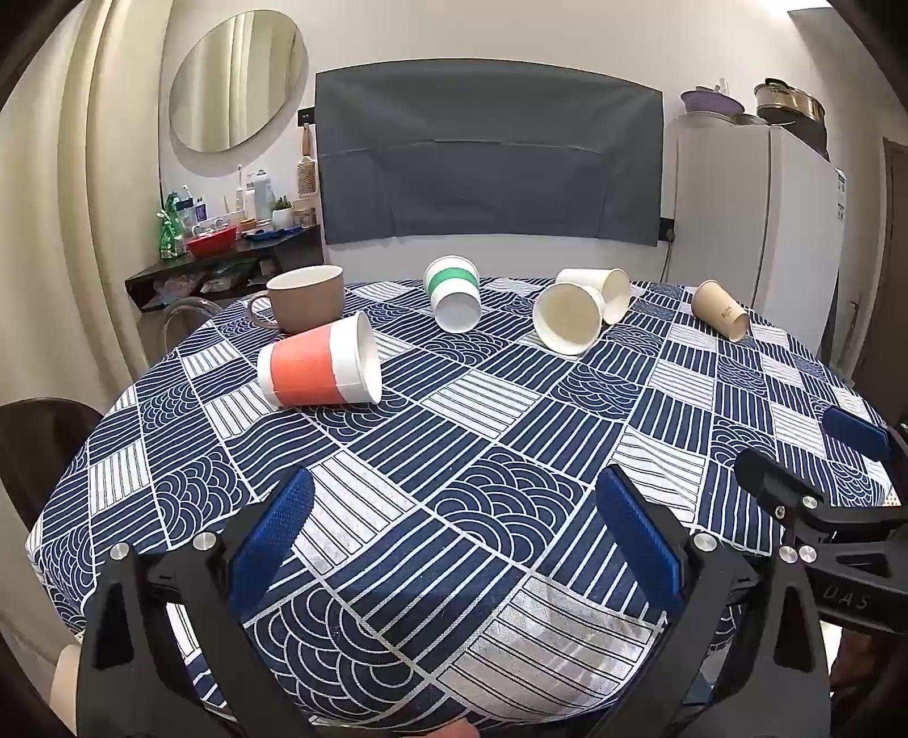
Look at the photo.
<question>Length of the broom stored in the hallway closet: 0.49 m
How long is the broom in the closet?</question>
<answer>0.49 m</answer>
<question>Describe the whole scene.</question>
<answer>A table with a blue and white patterned cloth holds a mug and several paper cups, most of them tipped over. Black gripper jaws with blue pads reach in from the bottom. Behind are a round mirror, a cluttered dark shelf, a dark grey sheet on the wall and a white fridge-like cabinet.</answer>
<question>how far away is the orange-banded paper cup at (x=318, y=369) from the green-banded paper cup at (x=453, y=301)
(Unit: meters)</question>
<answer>0.185</answer>
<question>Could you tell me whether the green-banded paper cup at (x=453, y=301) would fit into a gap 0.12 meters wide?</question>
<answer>yes</answer>
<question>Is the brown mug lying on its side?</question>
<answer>No, it's upright.</answer>
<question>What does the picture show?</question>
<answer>A gripper's view of a mug and scattered paper cups on a patterned tablecloth in a room.</answer>
